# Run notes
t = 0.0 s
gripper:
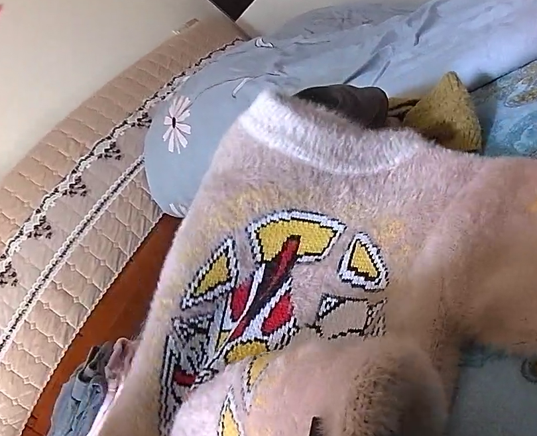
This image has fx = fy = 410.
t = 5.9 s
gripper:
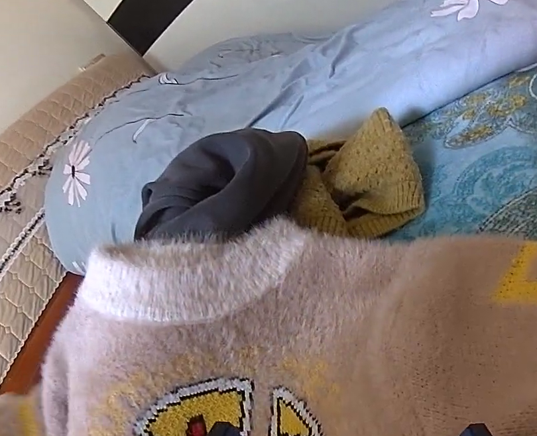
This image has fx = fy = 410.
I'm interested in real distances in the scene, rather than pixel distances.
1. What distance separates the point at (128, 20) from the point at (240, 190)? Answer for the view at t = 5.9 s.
1.834 meters
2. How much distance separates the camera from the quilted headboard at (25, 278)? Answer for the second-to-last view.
0.949 meters
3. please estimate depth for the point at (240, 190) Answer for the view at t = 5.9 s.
0.269 meters
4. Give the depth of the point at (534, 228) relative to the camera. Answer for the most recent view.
0.196 meters
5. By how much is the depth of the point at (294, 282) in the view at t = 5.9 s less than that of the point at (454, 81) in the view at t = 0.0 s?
0.142 meters
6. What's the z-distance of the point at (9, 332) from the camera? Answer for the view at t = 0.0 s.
0.876 meters
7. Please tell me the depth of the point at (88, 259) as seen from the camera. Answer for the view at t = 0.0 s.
1.051 meters
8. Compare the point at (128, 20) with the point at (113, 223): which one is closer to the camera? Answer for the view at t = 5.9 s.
the point at (113, 223)
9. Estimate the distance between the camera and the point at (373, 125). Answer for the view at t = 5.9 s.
0.348 meters
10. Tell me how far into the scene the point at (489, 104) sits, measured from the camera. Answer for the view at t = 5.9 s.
0.340 meters
